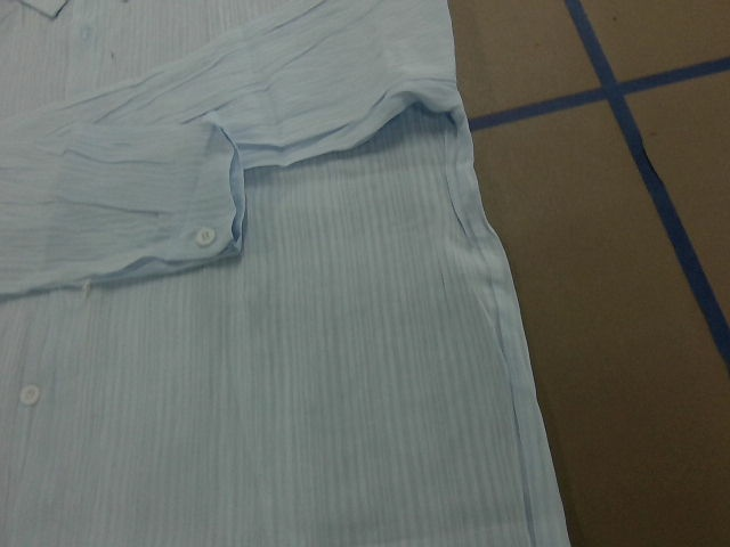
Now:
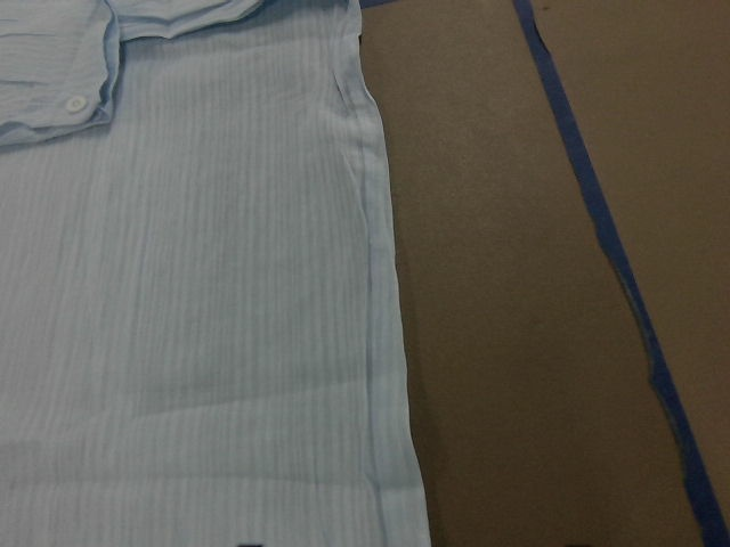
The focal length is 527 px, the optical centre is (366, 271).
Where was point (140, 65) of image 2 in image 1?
[260, 193]
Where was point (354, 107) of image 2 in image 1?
[476, 240]
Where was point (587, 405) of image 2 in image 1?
out of view
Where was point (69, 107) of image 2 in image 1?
[198, 240]
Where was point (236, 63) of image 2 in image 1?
[354, 191]
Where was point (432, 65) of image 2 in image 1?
[546, 194]
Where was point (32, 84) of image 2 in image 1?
[158, 213]
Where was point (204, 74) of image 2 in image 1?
[325, 203]
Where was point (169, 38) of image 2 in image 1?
[285, 166]
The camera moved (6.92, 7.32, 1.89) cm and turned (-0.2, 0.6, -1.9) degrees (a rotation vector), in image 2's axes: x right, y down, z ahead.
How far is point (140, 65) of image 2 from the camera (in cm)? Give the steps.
Same point in image 1: (260, 193)
Lens distortion: small
Without the rotation = (260, 193) rotated by (0.2, -0.6, 1.9) degrees = (257, 187)
Shift in y = 187 - 65 = 122 px
Pixels from centre = 187 - 271 = -84 px
Depth = (focal length · move down - pixels from centre · move ahead) / shift = (527 · 7.32 - (-84) · 1.89) / 122 = (3857.64 - (-158.76)) / 122 = 4016.4 / 122 = 32.9 cm
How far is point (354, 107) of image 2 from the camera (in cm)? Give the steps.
Same point in image 1: (476, 240)
Lens distortion: small
Without the rotation = (476, 240) rotated by (0.2, -0.6, 1.9) degrees = (471, 242)
Shift in y = 242 - 107 = 135 px
Pixels from centre = 242 - 271 = -29 px
Depth = (focal length · move down - pixels from centre · move ahead) / shift = (527 · 7.32 - (-29) · 1.89) / 135 = (3857.64 - (-54.81)) / 135 = 3912.45 / 135 = 29.0 cm
